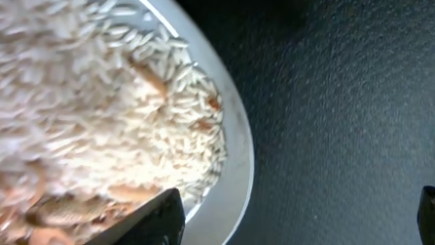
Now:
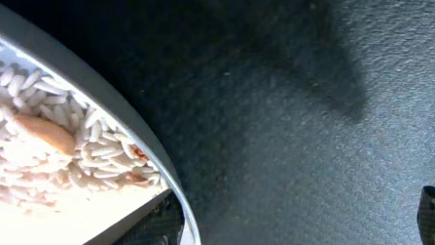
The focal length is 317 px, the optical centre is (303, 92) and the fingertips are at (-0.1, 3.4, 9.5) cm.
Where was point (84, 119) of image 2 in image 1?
[176, 73]
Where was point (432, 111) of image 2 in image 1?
out of view
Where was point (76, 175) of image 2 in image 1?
[163, 117]
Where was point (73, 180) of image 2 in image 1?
[160, 121]
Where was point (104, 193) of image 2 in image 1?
[179, 136]
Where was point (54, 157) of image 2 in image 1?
[152, 100]
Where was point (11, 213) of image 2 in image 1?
[112, 141]
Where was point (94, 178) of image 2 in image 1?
[174, 122]
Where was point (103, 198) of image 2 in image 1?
[177, 140]
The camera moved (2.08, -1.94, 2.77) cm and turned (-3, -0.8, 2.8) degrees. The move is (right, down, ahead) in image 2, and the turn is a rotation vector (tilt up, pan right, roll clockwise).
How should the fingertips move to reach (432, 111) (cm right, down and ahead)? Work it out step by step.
In image 1: out of view, so can't triangulate
Depth ≈ 11.0 cm
Right of the camera = (x − centre x) × depth ÷ focal length = (432 − 303) × 11.0 ÷ 317 = 4.5 cm
Down from the camera = (y − centre y) × depth ÷ focal length = (111 − 92) × 11.0 ÷ 317 = 0.7 cm
Offset = (right, down, depth) − fingertips = (4.5, 0.7, 11.0) − (-0.1, 3.4, 9.5) = (4.6, -2.7, 1.5) cm
Would the fingertips close on that exact spot? no
